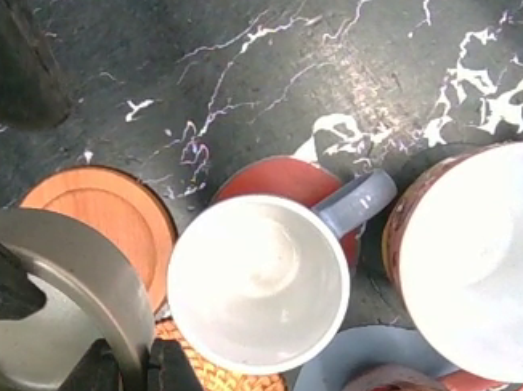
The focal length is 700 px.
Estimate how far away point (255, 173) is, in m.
0.34
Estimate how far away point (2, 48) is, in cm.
12.9
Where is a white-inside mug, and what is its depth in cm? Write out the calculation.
Position in the image: (260, 281)
Endpoints: (273, 196), (302, 362)
Apparent size = √((302 - 273)² + (362 - 196)²) = 169 px
True size ≈ 6.4 cm
Depth = focal length × true size / apparent size = 700 × 6.4 / 169 = 26.5 cm
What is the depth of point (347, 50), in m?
0.33
